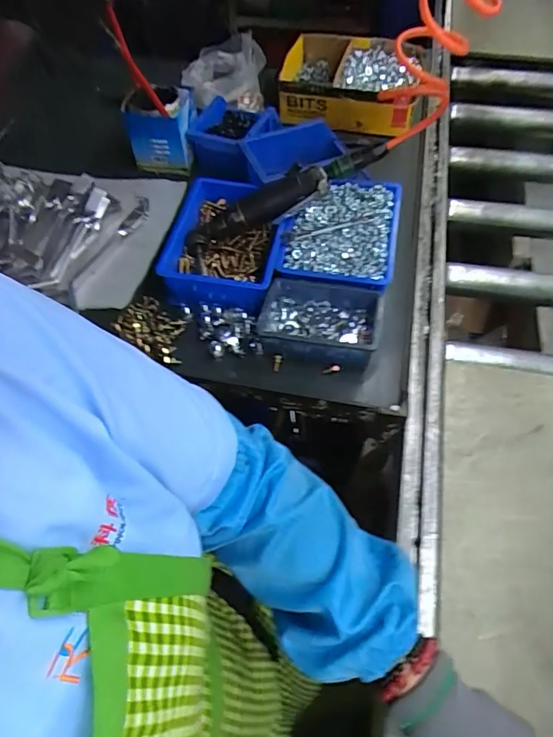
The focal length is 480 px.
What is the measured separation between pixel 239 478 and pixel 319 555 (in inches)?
3.33

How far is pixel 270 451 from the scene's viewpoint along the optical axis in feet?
1.299

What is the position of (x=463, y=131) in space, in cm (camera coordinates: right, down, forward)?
(39.0, -49.4, 99.9)

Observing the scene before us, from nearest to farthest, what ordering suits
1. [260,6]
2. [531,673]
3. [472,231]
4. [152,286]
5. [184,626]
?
[184,626], [531,673], [152,286], [472,231], [260,6]

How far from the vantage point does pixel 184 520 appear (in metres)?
0.323

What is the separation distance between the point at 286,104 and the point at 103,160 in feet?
1.614

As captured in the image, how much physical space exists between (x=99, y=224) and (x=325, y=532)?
58.2cm

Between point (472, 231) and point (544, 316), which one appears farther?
point (544, 316)

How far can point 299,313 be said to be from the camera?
0.629m

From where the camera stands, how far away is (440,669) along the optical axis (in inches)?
14.04

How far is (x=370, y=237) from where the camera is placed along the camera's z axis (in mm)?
643

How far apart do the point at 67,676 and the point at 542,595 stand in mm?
435

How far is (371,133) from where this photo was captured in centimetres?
86.5

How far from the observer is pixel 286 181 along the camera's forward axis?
655mm

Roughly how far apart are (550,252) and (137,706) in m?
1.124

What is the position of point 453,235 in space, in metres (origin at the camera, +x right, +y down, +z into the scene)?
(0.309, -0.232, 0.838)

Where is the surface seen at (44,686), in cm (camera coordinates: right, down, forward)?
(-9.6, 13.1, 19.7)

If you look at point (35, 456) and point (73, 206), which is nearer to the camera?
point (35, 456)

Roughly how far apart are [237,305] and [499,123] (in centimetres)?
71.8

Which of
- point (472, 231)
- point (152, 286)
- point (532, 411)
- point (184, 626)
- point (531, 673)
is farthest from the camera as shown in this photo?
point (472, 231)

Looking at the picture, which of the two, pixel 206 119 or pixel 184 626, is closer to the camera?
pixel 184 626

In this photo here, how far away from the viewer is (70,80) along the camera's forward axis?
1.093m

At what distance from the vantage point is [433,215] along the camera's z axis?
0.770 m
